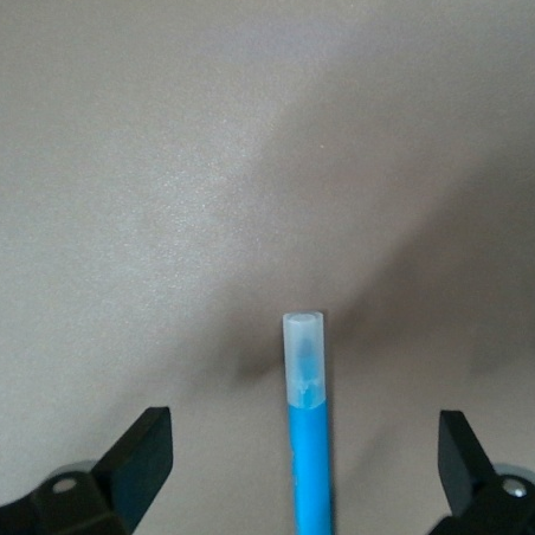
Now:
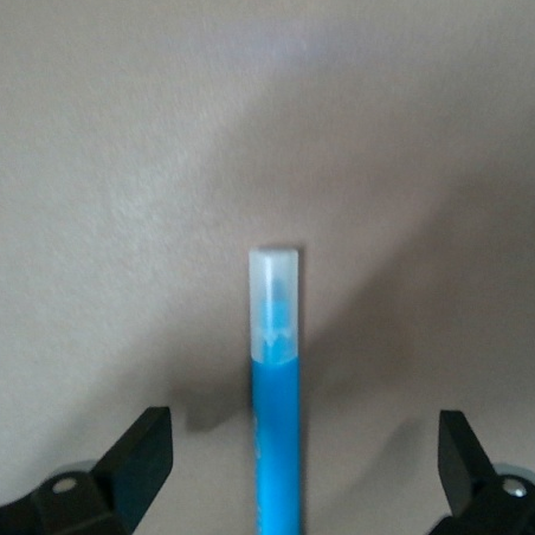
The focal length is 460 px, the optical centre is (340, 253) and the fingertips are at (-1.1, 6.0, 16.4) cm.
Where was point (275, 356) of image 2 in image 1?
[307, 402]
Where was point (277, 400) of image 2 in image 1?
[310, 437]
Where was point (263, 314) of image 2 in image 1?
[296, 368]
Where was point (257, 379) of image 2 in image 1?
[294, 419]
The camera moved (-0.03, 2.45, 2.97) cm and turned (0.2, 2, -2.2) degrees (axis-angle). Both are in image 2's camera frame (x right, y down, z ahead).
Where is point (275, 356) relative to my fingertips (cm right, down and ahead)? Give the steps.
Match in image 1: (307, 402)
Lens distortion: small
With the camera's turn undone = (307, 402) rotated by (-0.2, -2, 2.2) degrees = (285, 403)
Shift in y = 403 - 356 = 47 px
Pixels from centre = 403 - 253 = 150 px
Depth = (focal length * move down - pixels from centre * move ahead) / shift = (460 * 2.45 - 150 * 2.97) / 47 = (1127 - 445.5) / 47 = 681.5 / 47 = 14.5 cm
Right of the camera = (x - centre x) * depth / focal length = (275 - 340) * 14.5 / 460 = -2.0 cm
Down from the camera = (y - centre y) * depth / focal length = (356 - 253) * 14.5 / 460 = 3.2 cm
Offset = (right, down, depth) - fingertips = (-2.0, 3.2, 14.5) - (-1.1, 6.0, 16.4) = (-0.9, -2.8, -1.9) cm
Between the fingers? no
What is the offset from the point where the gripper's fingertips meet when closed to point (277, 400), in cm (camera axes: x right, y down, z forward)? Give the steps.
Match in image 1: (310, 437)
Lens distortion: small
With the camera's turn undone = (310, 437) rotated by (-0.2, -2, 2.2) degrees = (287, 438)
Shift in y = 438 - 400 = 38 px
Pixels from centre = 438 - 253 = 185 px
Depth = (focal length * move down - pixels from centre * move ahead) / shift = (460 * 2.45 - 185 * 2.97) / 38 = (1127 - 549.45) / 38 = 577.55 / 38 = 15.2 cm
Right of the camera = (x - centre x) * depth / focal length = (277 - 340) * 15.2 / 460 = -2.1 cm
Down from the camera = (y - centre y) * depth / focal length = (400 - 253) * 15.2 / 460 = 4.9 cm
Offset = (right, down, depth) - fingertips = (-2.1, 4.9, 15.2) - (-1.1, 6.0, 16.4) = (-1.0, -1.1, -1.2) cm
Between the fingers? maybe
